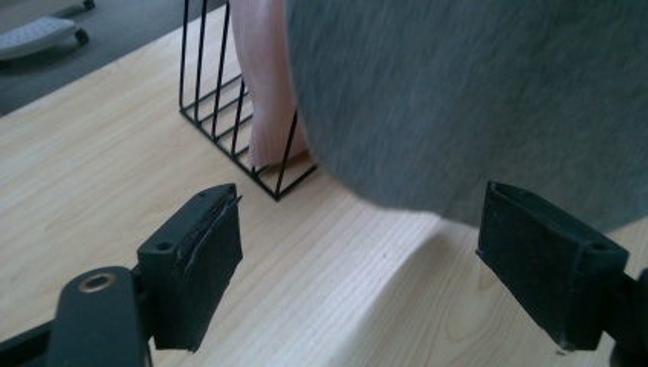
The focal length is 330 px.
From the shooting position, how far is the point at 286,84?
0.220 meters

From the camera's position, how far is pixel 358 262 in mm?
241

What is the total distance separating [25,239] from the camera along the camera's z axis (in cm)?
26.7

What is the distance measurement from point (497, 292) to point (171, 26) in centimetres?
176.9

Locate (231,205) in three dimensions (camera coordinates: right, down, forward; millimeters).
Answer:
(-25, 6, 92)

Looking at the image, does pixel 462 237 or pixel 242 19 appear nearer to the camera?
pixel 242 19

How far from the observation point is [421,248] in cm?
24.5

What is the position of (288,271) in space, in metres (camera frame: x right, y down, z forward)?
(-0.025, 0.064, 0.240)

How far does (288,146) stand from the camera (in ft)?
0.823

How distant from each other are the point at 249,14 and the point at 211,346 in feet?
0.678

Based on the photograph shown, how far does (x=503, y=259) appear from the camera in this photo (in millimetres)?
89

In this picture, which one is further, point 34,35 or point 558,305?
point 34,35

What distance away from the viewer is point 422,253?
242 millimetres

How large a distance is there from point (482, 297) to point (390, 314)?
6.4 centimetres

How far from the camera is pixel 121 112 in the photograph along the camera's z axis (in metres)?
0.351

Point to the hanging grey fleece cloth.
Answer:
[474,92]

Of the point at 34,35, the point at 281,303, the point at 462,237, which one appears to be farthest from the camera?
the point at 34,35

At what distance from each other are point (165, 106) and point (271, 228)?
196 mm
